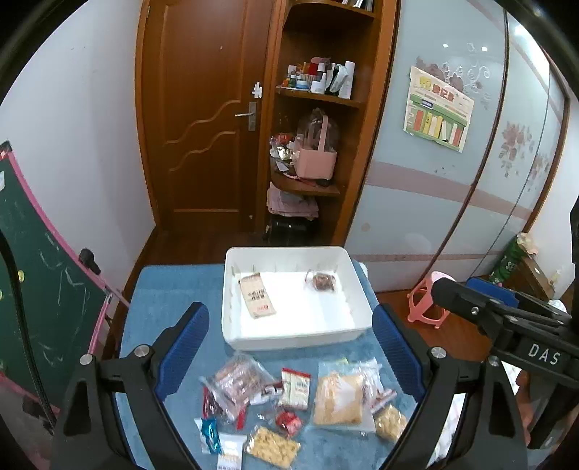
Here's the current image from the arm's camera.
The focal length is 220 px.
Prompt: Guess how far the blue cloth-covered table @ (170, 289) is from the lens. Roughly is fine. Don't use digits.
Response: five hundred eighteen millimetres

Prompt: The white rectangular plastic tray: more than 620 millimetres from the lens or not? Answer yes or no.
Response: no

